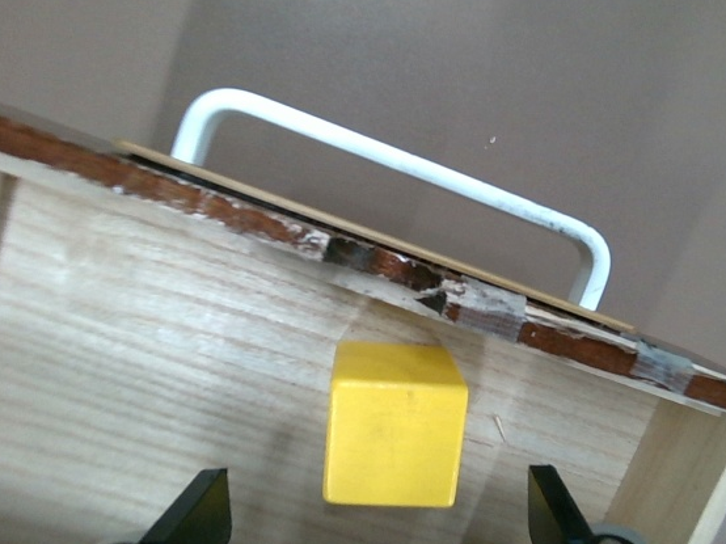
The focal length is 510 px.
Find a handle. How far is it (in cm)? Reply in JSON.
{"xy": [210, 106], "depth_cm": 17.3}
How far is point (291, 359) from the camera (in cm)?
22.1
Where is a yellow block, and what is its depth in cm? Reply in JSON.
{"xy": [400, 395], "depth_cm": 17.3}
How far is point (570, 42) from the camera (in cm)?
31.6
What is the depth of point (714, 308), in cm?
36.7
